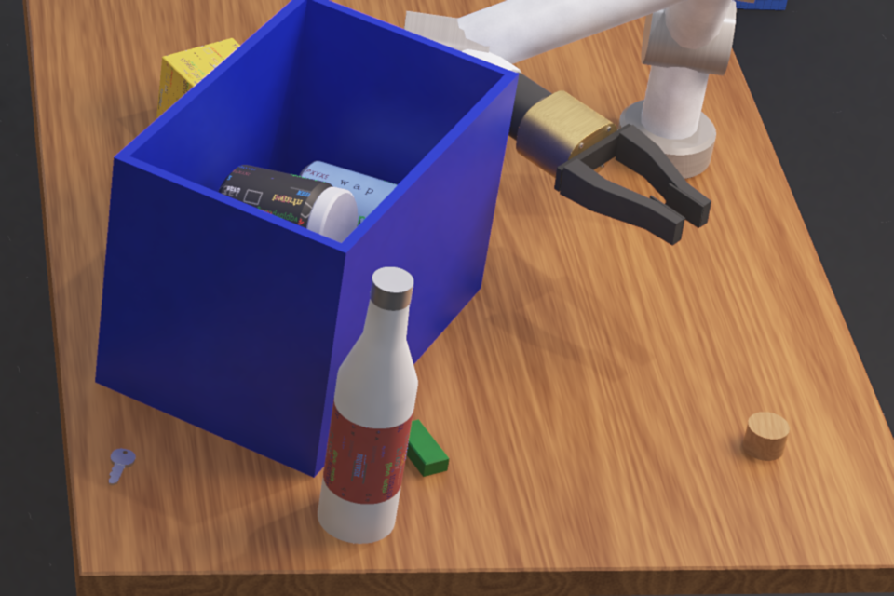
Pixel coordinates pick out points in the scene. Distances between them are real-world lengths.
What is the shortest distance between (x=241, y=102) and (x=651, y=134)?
1.493ft

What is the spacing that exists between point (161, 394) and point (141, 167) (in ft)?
0.68

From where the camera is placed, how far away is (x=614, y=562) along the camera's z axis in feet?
7.75

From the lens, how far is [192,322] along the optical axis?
236.9cm

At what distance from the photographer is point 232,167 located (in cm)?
252.3

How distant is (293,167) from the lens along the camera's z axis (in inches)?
103.65

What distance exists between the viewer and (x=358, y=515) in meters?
2.32

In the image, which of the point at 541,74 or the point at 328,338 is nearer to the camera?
the point at 328,338

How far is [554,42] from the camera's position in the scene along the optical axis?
2600 millimetres

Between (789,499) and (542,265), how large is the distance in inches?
13.30

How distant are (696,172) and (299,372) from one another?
584mm

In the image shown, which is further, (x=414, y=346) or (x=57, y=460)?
(x=57, y=460)

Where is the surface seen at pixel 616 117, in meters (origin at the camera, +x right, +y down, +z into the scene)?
(0.158, -0.168, 2.856)

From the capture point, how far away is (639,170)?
2550 millimetres

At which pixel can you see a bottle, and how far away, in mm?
(371, 419), 2266 mm

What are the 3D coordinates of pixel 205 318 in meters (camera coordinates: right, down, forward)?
(-0.186, 0.015, 2.360)

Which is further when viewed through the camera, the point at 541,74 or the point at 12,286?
the point at 12,286

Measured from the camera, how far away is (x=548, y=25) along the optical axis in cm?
258.8

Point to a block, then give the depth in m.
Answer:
(426, 451), 2.415 m
